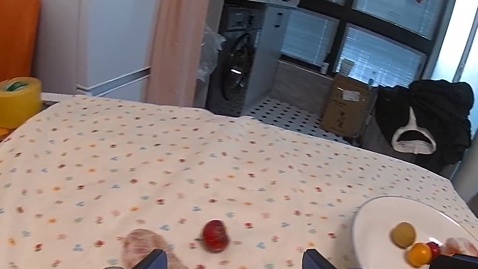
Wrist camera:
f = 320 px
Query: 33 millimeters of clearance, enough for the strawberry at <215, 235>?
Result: yes
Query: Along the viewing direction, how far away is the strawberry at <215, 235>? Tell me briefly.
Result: Roughly 259 millimeters from the viewpoint.
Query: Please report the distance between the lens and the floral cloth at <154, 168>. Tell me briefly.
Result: Roughly 347 millimeters from the viewpoint.
